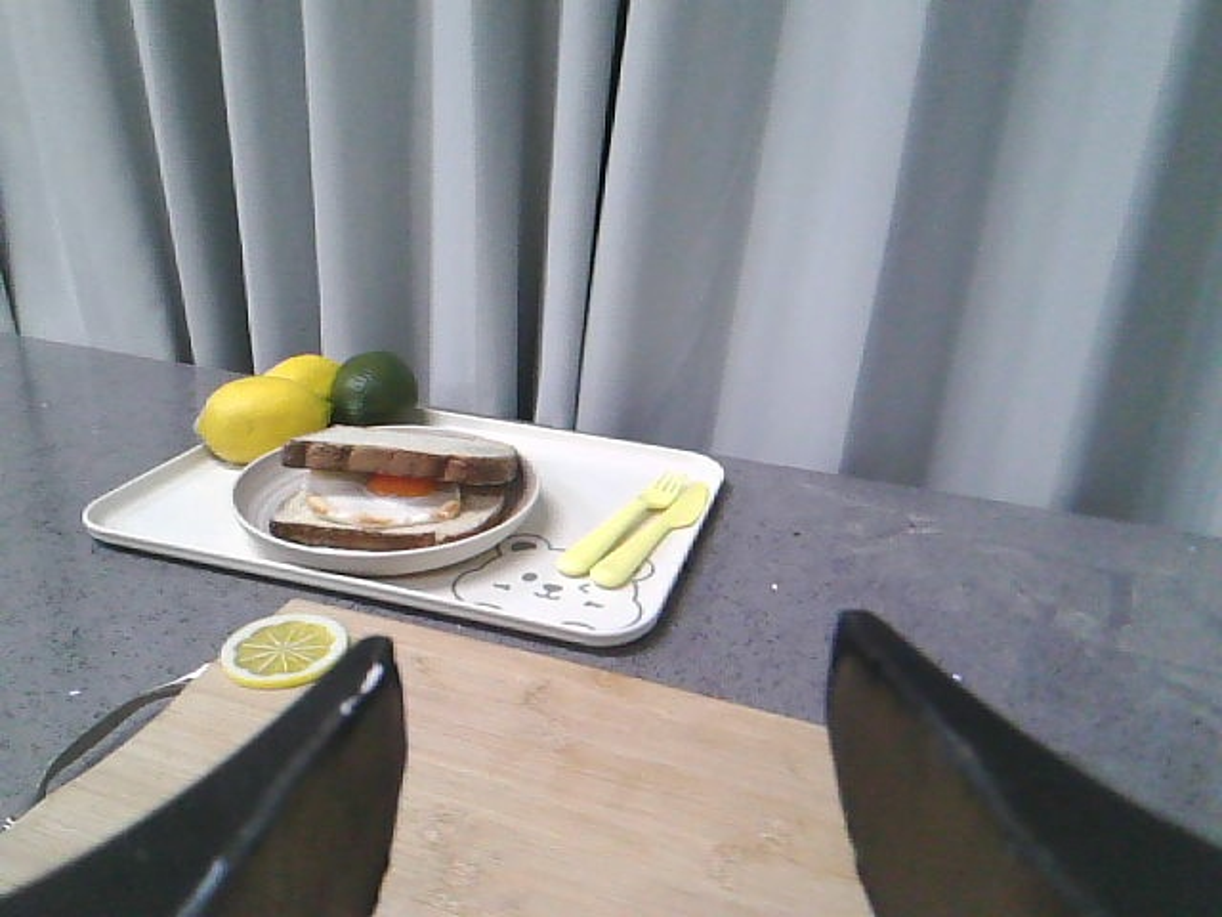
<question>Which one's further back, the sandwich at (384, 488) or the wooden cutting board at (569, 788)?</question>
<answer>sandwich</answer>
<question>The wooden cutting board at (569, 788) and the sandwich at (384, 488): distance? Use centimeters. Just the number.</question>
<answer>27.5</answer>
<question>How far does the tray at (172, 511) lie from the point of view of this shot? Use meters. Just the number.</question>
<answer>0.631</answer>
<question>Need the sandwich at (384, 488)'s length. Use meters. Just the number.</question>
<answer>0.140</answer>
